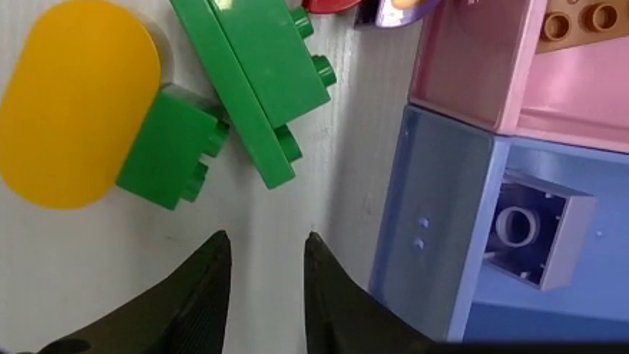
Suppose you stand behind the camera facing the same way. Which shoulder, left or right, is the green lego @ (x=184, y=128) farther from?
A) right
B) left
A
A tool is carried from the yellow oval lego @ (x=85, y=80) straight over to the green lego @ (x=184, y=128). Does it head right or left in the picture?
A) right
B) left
A
